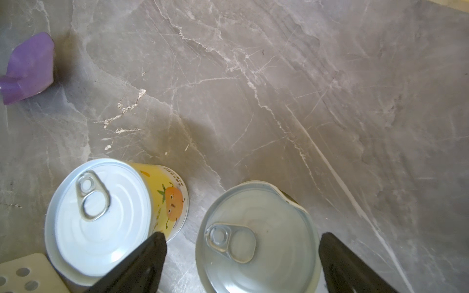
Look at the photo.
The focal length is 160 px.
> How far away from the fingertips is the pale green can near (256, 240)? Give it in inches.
0.4
